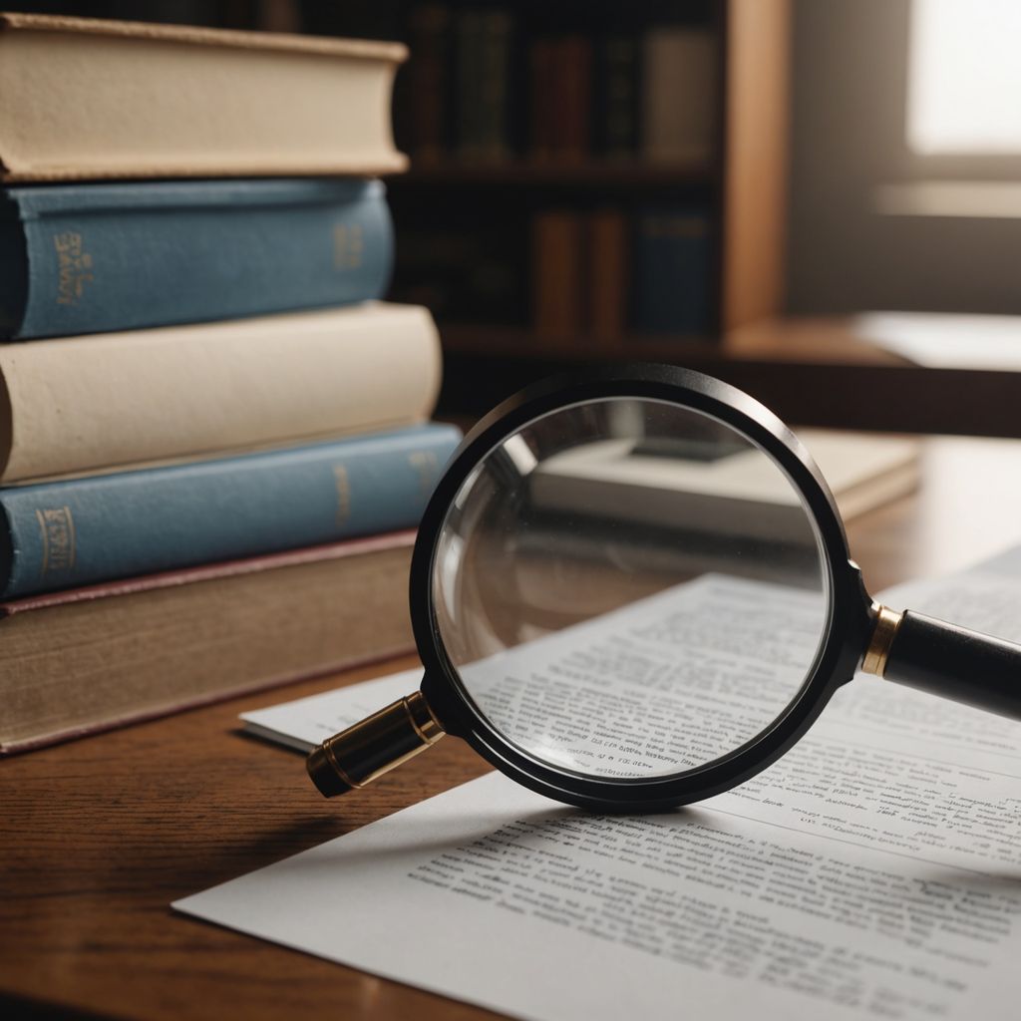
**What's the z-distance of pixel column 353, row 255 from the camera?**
around 54.5cm

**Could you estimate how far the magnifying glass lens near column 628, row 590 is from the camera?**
around 50.8cm

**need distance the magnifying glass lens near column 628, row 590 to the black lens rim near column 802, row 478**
around 7.8cm

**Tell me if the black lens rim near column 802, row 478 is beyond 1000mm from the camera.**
no

